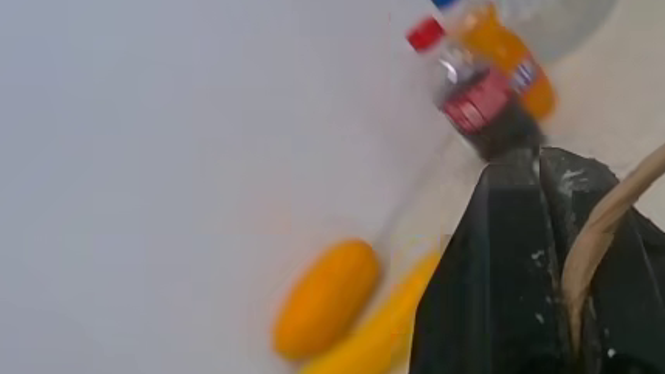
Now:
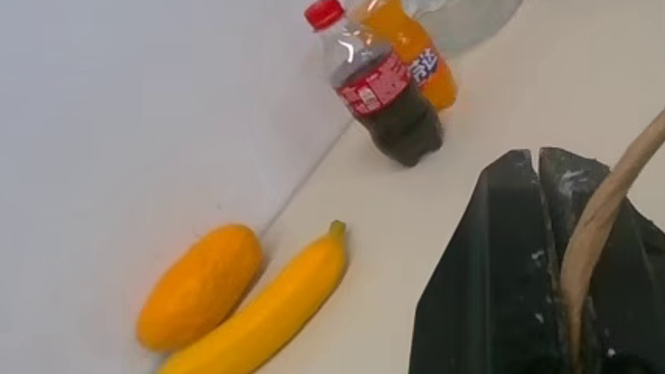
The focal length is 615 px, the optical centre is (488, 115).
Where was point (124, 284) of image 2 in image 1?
[259, 298]
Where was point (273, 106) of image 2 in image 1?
[380, 123]
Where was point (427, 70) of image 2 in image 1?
[526, 81]
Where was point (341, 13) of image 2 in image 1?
[441, 33]
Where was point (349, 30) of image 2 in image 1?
[450, 49]
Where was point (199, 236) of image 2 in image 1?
[320, 251]
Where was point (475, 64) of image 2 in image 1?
[572, 69]
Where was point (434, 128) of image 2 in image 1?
[536, 138]
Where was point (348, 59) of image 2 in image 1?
[449, 78]
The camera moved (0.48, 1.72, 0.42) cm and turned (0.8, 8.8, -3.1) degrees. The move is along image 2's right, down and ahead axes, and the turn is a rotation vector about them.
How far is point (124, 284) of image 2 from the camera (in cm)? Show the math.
Same point in image 1: (259, 298)
Lens distortion: small
Without the rotation = (259, 298) rotated by (-0.8, -8.8, 3.1) degrees = (132, 305)
Parallax in y = 305 - 284 = 21 px
Pixels from centre = 305 - 115 = 190 px
Depth = (focal length * move down - pixels from centre * move ahead) / parallax = (615 * 1.72 - 190 * 0.42) / 21 = (1057.8 - 79.8) / 21 = 978 / 21 = 46.6 cm
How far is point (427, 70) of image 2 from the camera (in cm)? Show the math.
Same point in image 1: (526, 81)
Lens distortion: small
Without the rotation = (526, 81) rotated by (-0.8, -8.8, 3.1) degrees = (433, 89)
Parallax in y = 89 - 70 = 19 px
Pixels from centre = 89 - 115 = -26 px
Depth = (focal length * move down - pixels from centre * move ahead) / parallax = (615 * 1.72 - (-26) * 0.42) / 19 = (1057.8 - (-10.92)) / 19 = 1068.72 / 19 = 56.2 cm
